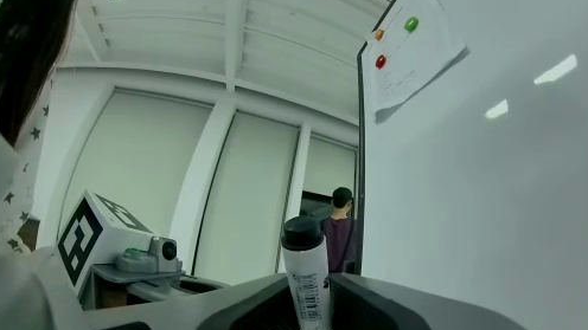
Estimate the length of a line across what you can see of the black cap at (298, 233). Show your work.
Physical size ≈ 1.6 cm
Edge pixels: (282, 233), (321, 233)
Apparent size = 321 - 282 = 39 px
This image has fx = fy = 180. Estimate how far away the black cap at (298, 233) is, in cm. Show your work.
Depth = focal length · physical size / apparent size = 180 · 1.6 / 39 = 7.4 cm
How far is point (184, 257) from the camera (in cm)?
117.7
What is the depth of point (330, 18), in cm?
108.0
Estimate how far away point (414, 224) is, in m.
0.186
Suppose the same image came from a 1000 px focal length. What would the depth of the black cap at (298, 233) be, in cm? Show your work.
Depth = focal length · physical size / apparent size = 1000 · 1.6 / 39 = 41.0 cm
